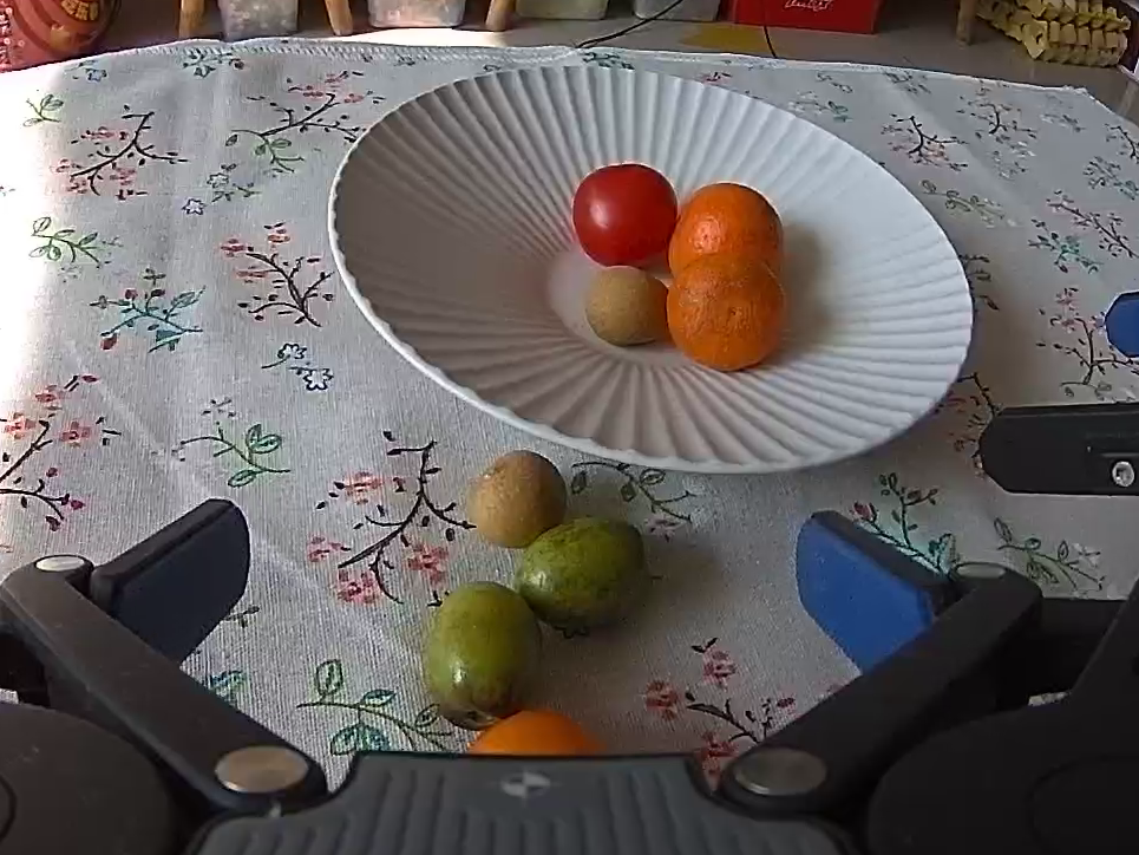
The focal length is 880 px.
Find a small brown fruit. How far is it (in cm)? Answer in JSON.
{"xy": [628, 305], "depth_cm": 27.2}
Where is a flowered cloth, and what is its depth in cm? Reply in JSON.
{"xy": [79, 260], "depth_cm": 29.3}
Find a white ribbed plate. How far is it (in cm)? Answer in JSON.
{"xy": [433, 260], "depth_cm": 27.3}
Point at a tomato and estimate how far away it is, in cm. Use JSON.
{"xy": [624, 213], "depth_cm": 29.6}
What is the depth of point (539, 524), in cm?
21.5
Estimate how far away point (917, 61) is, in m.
1.324
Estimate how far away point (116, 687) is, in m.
0.068
